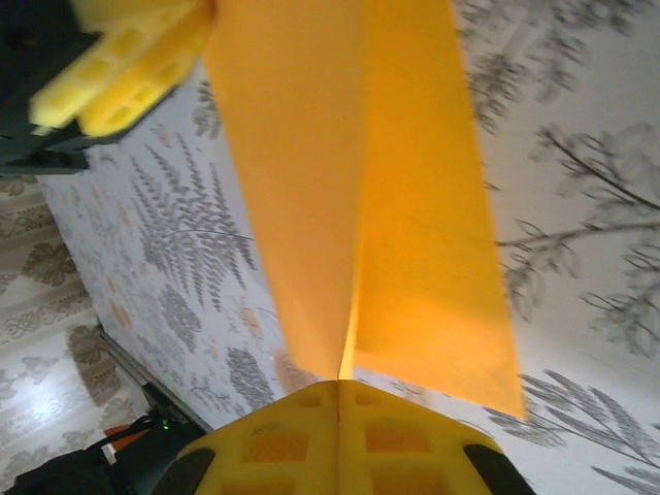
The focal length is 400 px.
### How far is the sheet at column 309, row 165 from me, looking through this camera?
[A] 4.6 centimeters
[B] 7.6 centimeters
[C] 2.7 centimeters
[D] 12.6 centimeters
D

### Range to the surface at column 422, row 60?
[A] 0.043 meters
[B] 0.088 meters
B

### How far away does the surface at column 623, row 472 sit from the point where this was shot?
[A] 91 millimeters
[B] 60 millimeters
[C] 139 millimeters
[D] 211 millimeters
A

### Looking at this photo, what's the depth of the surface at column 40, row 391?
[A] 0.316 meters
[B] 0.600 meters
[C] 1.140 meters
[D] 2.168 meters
B

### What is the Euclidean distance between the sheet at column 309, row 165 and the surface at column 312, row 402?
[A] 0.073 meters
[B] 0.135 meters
A

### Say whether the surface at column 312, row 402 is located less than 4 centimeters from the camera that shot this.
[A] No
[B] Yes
A

